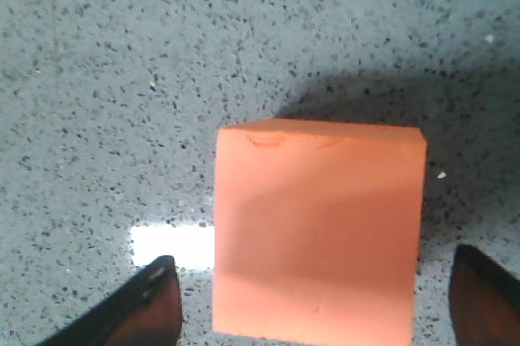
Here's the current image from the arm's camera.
claw tip to the orange cube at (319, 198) distance (cm): 3.0
